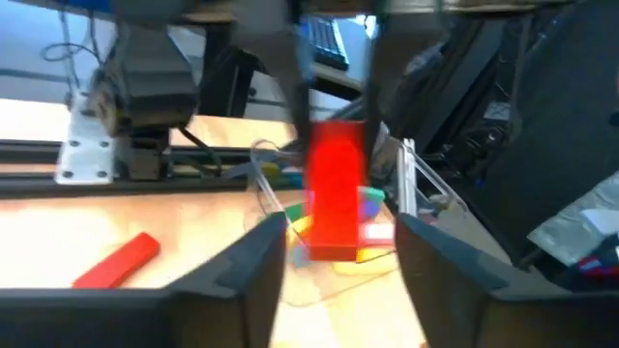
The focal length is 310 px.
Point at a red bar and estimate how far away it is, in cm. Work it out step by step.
Pixel: (106, 275)
Endpoints: (109, 256), (125, 279)
Size in pixels = sqrt((125 - 109)^2 + (279 - 256)^2) = 28 px
True size: about 2.7 cm
Depth = focal length * true size / size in pixels = 310 * 2.7 / 28 = 29.9 cm
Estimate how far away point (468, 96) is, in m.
2.027
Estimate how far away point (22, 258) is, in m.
0.281
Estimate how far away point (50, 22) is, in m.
2.183
